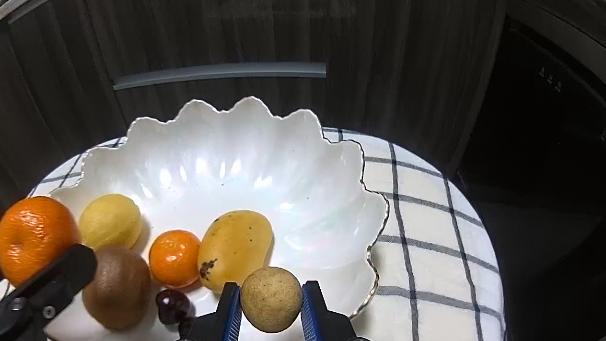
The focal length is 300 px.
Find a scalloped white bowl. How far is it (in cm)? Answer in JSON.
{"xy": [227, 151], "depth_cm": 30.4}
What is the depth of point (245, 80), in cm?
67.9
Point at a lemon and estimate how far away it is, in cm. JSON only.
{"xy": [110, 221], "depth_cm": 22.0}
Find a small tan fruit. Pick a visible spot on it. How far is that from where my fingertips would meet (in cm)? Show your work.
Where the fingertips would meet: pixel (272, 294), depth ≈ 12.9 cm
Small tan fruit: pixel (271, 299), depth ≈ 10.8 cm
Ahead = object depth - fingertip depth = 10.8 - 12.9 = -2.1 cm
Right of the fingertips ≈ -0.1 cm
Down from the fingertips ≈ -0.4 cm
Total distance = sqrt(ahead^2 + right^2 + down^2) = sqrt((-2.1)^2 + (-0.1)^2 + (-0.4)^2) = 2.1 cm
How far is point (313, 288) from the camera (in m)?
0.11
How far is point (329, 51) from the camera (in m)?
0.59
